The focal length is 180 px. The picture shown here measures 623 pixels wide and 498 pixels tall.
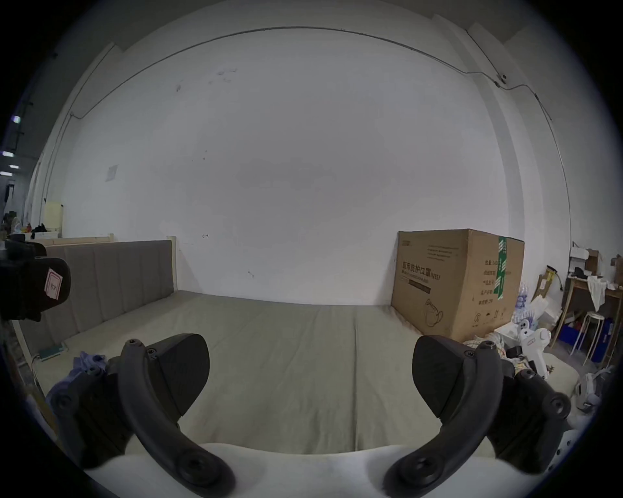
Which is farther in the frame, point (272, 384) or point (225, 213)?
point (225, 213)

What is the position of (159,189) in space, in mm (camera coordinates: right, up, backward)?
(-1173, 462, -1058)

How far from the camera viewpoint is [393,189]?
107.6 centimetres

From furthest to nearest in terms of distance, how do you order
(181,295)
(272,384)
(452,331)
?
(181,295) > (452,331) > (272,384)

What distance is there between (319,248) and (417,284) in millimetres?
595

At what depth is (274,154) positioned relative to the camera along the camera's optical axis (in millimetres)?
1058

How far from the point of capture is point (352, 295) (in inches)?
44.40

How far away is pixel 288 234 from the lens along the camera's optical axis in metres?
1.096

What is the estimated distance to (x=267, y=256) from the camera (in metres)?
1.104

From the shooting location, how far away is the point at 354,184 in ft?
3.531

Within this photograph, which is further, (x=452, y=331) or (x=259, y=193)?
(x=259, y=193)

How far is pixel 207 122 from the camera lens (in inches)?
40.50

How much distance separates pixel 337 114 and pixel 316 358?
4.552ft

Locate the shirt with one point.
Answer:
(87,362)

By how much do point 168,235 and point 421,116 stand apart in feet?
6.978

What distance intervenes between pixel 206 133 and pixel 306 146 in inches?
30.28

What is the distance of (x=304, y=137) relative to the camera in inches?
41.33

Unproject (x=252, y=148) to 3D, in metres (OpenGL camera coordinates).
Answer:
(-0.389, 0.662, -1.053)
